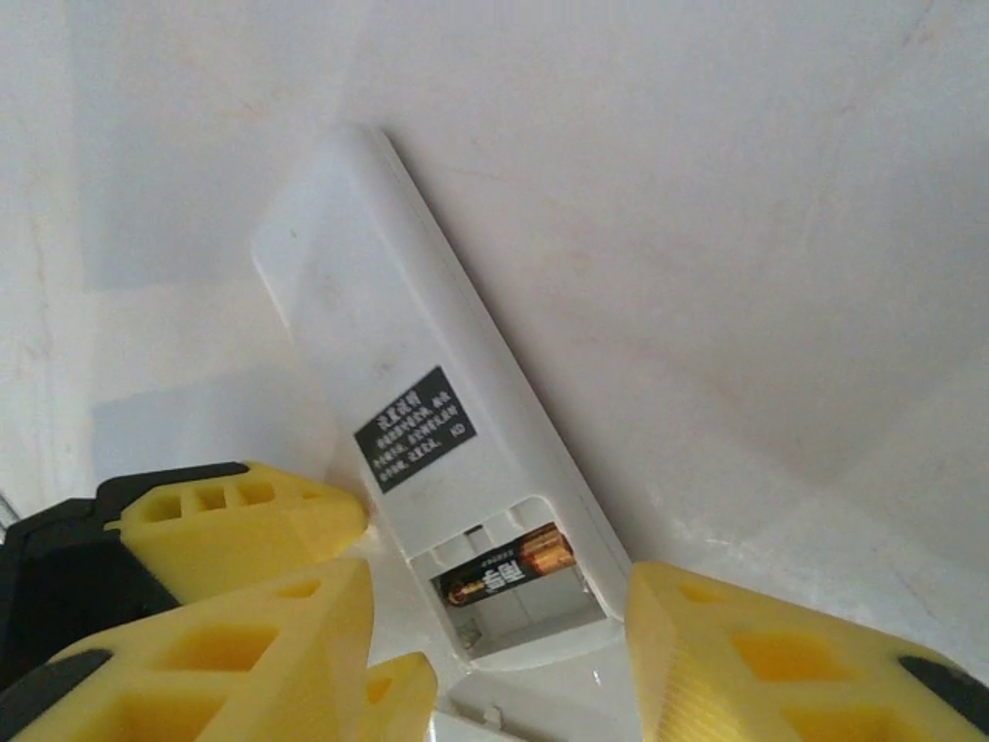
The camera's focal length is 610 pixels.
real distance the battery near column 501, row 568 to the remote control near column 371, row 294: 0.070m
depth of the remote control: 0.141m
